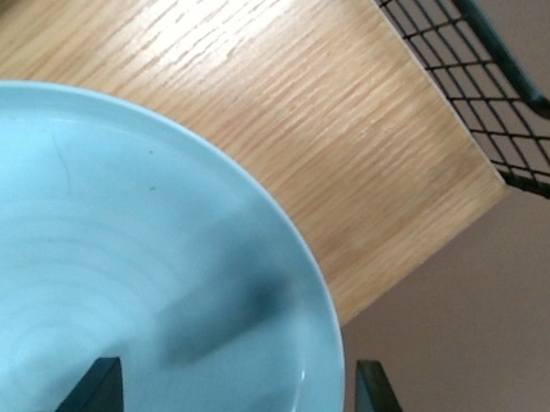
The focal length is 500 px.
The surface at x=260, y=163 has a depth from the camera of 6.3 inches.
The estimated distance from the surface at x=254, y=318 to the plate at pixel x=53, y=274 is 2.6 inches.
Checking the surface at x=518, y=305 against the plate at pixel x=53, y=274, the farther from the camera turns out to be the surface at x=518, y=305.
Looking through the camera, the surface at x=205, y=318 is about 6.4 inches away.
